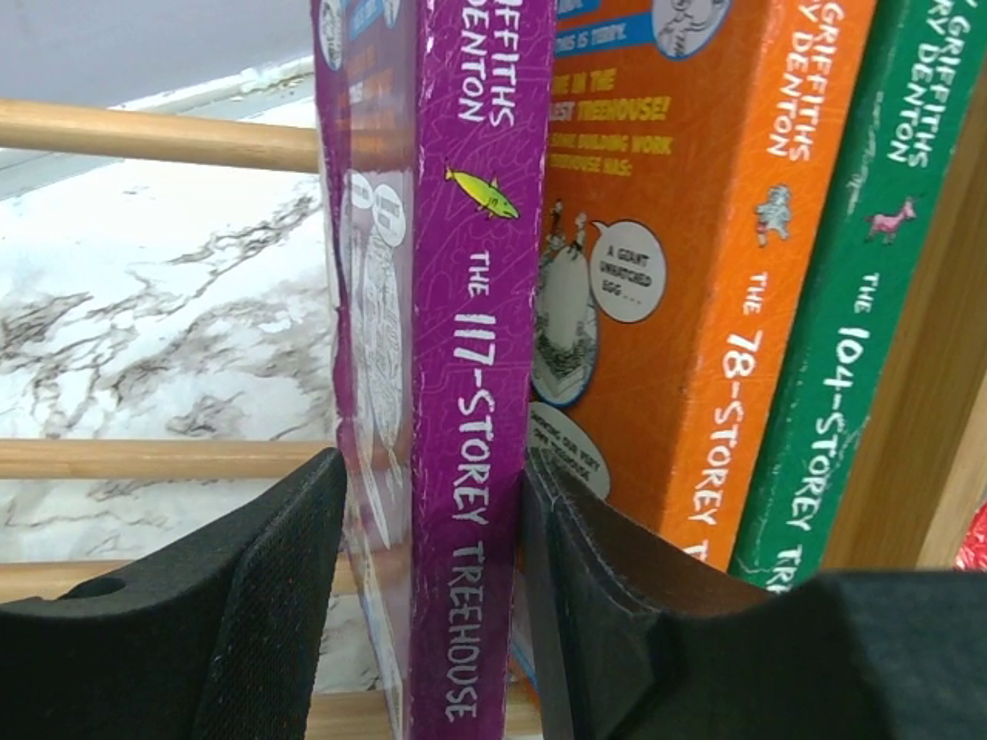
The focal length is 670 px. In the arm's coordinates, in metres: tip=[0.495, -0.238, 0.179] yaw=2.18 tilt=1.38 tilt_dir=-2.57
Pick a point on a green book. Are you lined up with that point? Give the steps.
Green book: pixel (930, 34)
Where the gripper would land if it went straight down: (430, 461)
Gap right in the picture: about 0.075 m
Gap up in the picture: about 0.053 m
Picture right, in the arm's axes = (cos(yaw), sin(yaw)) = (cos(2.18), sin(2.18)) = (-0.572, 0.820)
Picture up, in the arm's axes = (-sin(yaw), cos(yaw)) = (-0.820, -0.572)
Move = gap right * picture right + gap up * picture up = 0.075 * (-0.572, 0.820) + 0.053 * (-0.820, -0.572) = (-0.086, 0.031) m
Target = tip + move = (0.495, -0.238) + (-0.086, 0.031) = (0.409, -0.207) m
Distance to move = sqrt((-0.086)^2 + 0.031^2) = 0.091 m
Lined up (within 0.02 m)? 0.091 >= 0.02, so no
